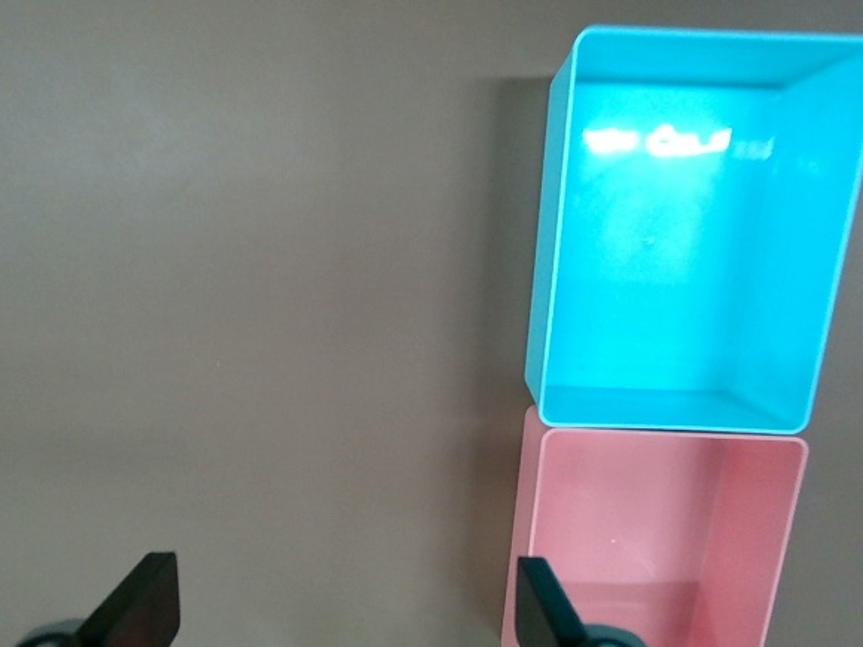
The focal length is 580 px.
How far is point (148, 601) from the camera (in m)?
0.13
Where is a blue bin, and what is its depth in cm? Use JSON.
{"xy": [706, 149], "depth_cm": 55.1}
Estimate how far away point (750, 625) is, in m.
0.57
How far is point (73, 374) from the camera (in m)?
0.60
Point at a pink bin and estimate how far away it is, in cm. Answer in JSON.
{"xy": [659, 528], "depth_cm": 63.2}
